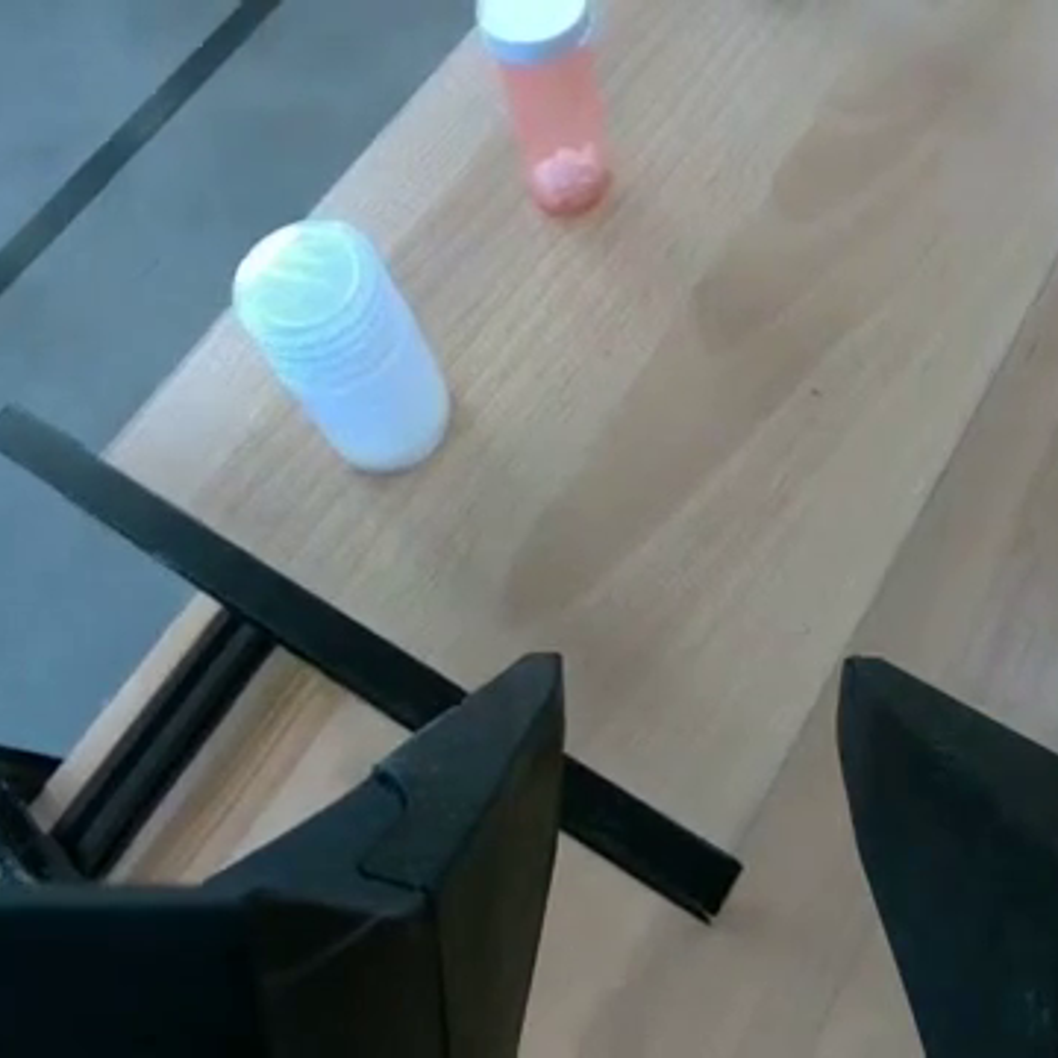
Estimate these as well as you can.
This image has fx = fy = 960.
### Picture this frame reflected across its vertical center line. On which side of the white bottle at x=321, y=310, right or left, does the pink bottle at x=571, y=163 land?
Left

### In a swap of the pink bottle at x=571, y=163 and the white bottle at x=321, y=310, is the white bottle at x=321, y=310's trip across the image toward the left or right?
Right

